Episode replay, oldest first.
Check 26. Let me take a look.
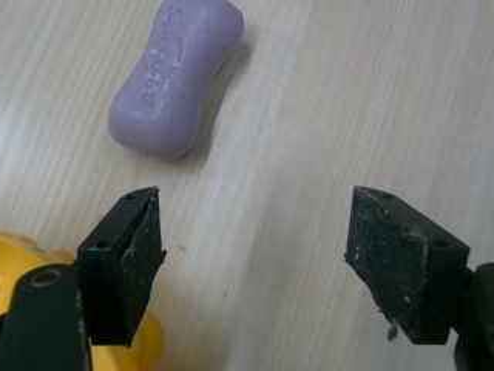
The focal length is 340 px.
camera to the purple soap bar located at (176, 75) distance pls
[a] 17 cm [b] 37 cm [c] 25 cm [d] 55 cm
[a]
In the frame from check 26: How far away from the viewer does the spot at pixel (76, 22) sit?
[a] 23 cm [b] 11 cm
[a]
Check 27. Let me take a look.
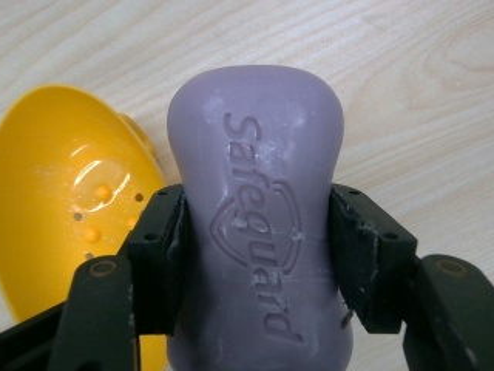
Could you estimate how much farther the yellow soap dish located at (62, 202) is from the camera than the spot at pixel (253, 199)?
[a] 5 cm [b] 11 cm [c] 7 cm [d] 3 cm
[c]
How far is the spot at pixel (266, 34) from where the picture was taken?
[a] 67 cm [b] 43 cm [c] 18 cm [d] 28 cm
[c]
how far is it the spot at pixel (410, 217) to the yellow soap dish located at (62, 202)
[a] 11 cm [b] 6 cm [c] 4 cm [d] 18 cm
[d]
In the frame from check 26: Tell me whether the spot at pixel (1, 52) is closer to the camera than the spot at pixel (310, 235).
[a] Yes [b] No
[b]
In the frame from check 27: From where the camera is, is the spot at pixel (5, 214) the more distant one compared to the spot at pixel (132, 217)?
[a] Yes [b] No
[b]
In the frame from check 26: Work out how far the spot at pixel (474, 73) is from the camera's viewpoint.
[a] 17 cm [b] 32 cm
[a]
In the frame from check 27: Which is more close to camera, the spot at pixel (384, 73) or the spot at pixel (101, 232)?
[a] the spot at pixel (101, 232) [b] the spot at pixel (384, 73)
[a]
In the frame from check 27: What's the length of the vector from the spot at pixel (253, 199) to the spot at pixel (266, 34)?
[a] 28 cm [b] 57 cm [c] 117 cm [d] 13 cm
[d]
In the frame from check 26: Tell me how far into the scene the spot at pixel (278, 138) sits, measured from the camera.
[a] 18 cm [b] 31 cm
[a]
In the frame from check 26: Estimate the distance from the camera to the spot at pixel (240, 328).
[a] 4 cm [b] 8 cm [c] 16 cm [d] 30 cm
[c]
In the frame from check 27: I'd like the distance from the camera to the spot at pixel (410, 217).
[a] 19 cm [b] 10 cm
[a]
